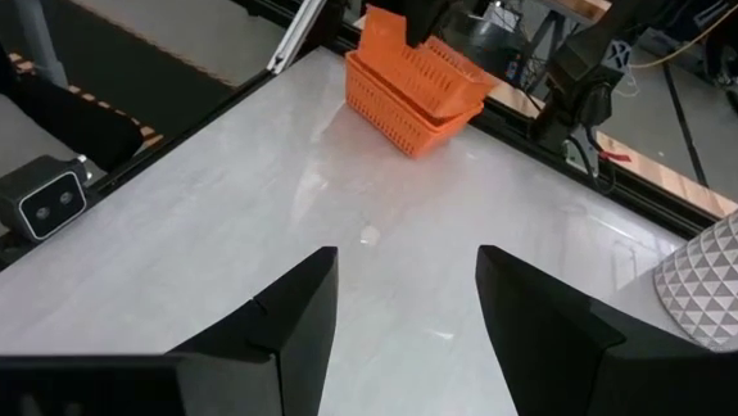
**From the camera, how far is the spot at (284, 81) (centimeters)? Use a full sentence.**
The depth of the spot at (284, 81) is 52.7 cm.

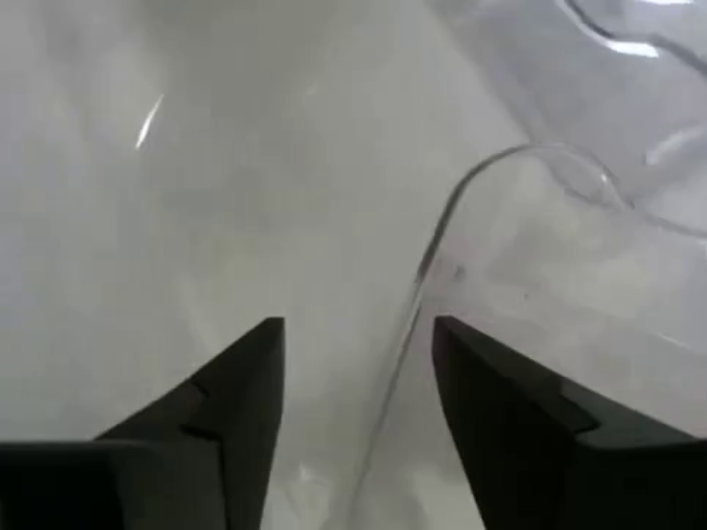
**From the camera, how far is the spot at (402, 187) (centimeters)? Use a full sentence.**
The depth of the spot at (402, 187) is 23.7 cm.

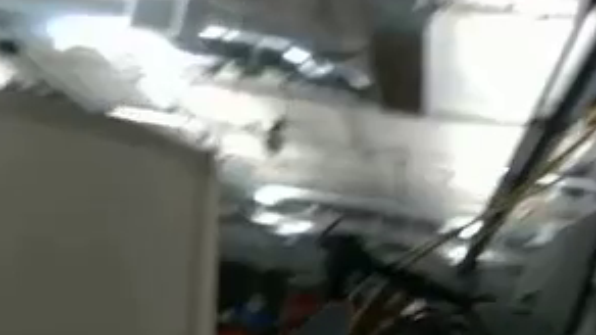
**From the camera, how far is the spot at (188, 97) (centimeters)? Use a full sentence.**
The depth of the spot at (188, 97) is 479.1 cm.

